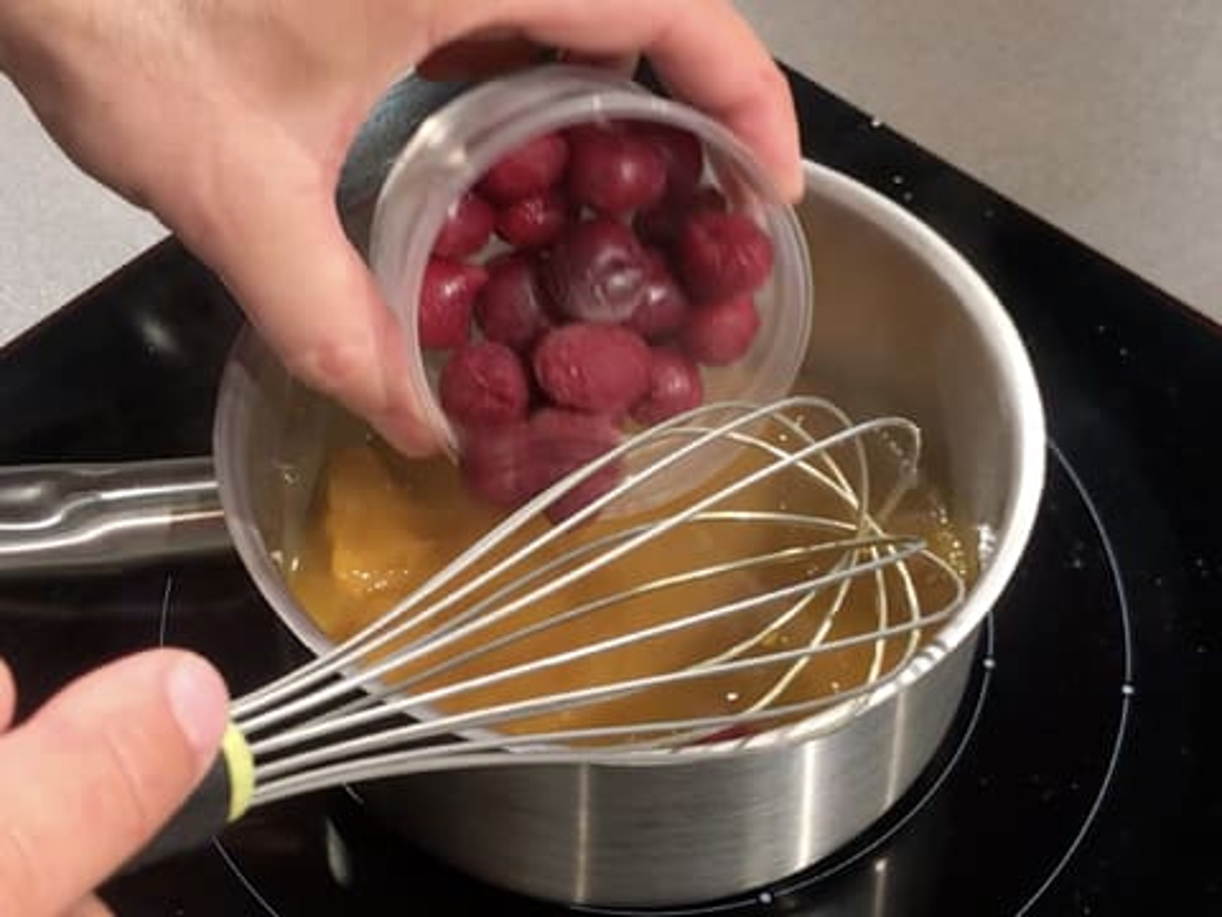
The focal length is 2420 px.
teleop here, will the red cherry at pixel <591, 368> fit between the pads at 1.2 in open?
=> yes
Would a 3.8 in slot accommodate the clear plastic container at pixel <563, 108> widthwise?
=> yes
